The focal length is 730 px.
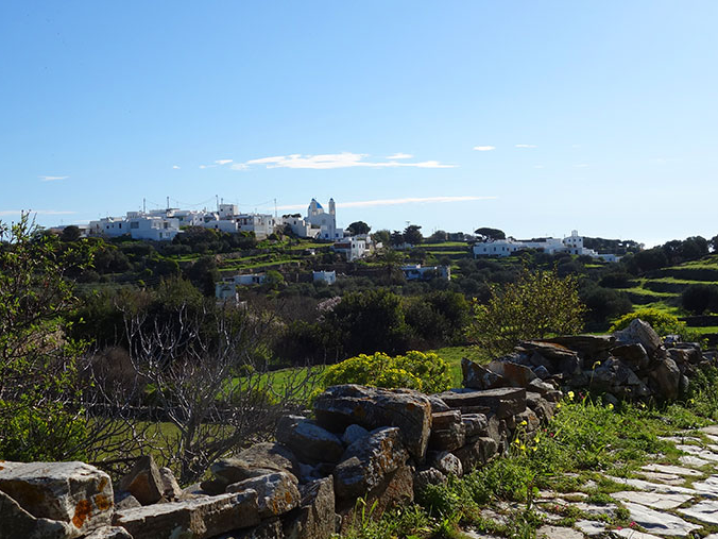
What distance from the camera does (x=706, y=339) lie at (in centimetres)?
2148

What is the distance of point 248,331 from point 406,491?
7.46 m

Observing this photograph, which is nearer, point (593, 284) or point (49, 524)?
point (49, 524)

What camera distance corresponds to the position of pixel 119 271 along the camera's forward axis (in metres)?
36.6

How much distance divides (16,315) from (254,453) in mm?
3336

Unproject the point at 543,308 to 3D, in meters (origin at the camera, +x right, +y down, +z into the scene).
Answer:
(3.57, 0.76, 14.50)

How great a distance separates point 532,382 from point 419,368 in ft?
4.68

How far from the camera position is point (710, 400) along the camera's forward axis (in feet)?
33.7

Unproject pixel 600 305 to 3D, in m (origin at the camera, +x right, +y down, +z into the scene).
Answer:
(9.40, 1.40, 29.21)

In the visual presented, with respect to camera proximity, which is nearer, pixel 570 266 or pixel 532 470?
pixel 532 470

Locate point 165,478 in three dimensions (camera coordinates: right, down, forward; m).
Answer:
(-1.08, 1.16, 4.03)

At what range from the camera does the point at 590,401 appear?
9.19 m

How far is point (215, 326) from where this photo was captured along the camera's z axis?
18.3 m

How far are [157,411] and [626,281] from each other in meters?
35.5

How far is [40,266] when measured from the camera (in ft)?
24.0

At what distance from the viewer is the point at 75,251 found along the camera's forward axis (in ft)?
24.7

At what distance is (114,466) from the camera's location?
18.9 feet

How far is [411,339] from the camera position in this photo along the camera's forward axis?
27.2m

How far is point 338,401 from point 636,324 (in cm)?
614

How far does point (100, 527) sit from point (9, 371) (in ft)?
12.2

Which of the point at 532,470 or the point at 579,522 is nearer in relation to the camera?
the point at 579,522

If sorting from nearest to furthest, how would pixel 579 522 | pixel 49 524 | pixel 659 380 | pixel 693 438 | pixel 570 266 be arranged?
pixel 49 524
pixel 579 522
pixel 693 438
pixel 659 380
pixel 570 266

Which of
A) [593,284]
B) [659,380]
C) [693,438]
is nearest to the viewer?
[693,438]
